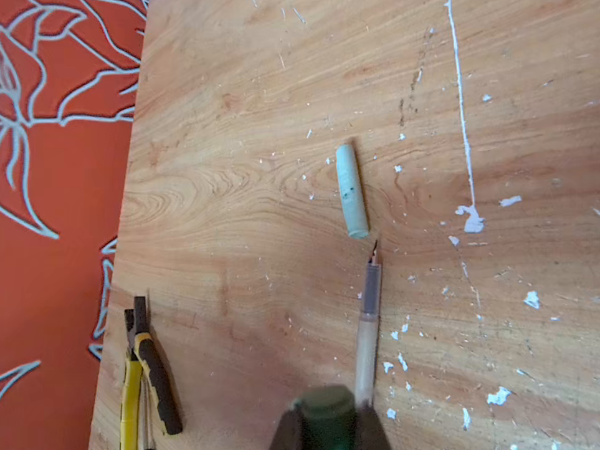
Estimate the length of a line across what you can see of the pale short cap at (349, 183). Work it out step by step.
True span ≈ 6.0 cm
Edge pixels: (342, 145), (360, 238)
Apparent span = √((360 - 342)² + (238 - 145)²) = 95 px
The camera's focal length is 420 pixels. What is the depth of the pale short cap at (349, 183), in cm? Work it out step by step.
Distance from the camera = focal length · true span / apparent span = 420 · 6.0 / 95 = 26.5 cm
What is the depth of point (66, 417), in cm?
59.9
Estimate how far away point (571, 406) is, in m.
0.171
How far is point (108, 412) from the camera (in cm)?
54.2
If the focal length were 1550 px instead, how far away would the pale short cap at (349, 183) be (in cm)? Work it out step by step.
Distance from the camera = focal length · true span / apparent span = 1550 · 6.0 / 95 = 97.9 cm
